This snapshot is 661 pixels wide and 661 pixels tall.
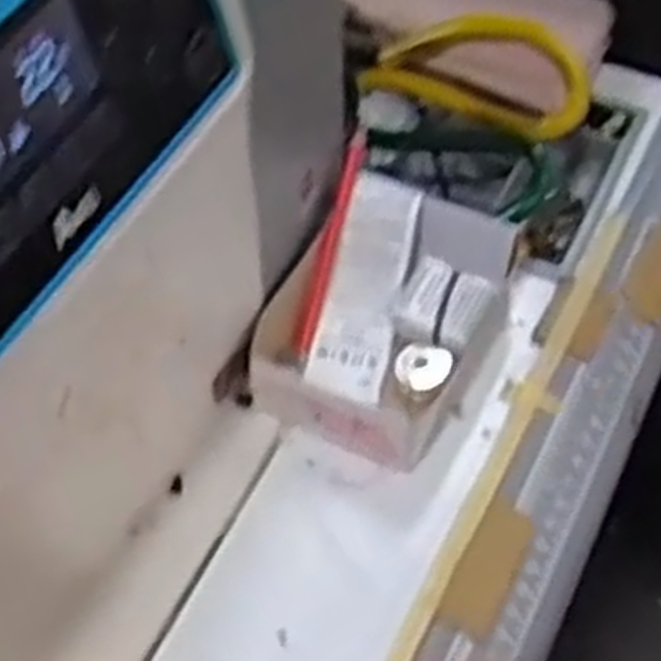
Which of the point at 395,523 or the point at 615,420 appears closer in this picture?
the point at 395,523

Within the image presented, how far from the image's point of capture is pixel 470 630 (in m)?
0.420

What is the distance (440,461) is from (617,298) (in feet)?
0.369

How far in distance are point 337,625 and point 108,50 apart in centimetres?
20.6

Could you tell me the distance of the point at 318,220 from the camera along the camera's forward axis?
48.8 cm

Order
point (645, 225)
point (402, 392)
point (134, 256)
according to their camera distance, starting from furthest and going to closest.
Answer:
point (645, 225)
point (402, 392)
point (134, 256)

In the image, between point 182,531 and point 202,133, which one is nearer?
point 202,133

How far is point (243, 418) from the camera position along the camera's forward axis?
0.467 meters

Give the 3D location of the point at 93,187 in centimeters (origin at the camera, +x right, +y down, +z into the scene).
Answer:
(-6.0, -3.6, 31.4)

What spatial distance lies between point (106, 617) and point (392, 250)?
18.1 cm

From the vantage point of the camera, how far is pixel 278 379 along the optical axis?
1.464ft

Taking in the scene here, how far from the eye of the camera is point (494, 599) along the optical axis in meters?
0.430

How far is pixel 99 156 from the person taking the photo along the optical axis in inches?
12.41

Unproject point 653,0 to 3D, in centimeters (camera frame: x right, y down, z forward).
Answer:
(27.9, -28.4, 108.9)

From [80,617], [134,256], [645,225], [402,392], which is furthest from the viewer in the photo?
[645,225]

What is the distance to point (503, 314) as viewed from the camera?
0.496 metres

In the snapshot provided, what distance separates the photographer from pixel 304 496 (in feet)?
1.455

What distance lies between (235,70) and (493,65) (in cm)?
22.0

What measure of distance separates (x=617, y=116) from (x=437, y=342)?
157mm

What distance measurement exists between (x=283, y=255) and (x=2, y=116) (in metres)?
0.196

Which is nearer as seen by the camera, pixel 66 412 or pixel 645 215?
pixel 66 412

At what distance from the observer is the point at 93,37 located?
30.6 centimetres

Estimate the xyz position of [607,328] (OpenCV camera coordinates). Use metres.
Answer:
(0.112, -0.001, 0.501)
